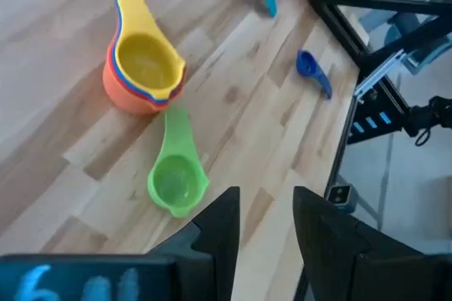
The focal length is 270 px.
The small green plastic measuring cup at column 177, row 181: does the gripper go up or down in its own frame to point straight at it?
down
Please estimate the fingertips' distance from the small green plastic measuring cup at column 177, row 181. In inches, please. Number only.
9.7
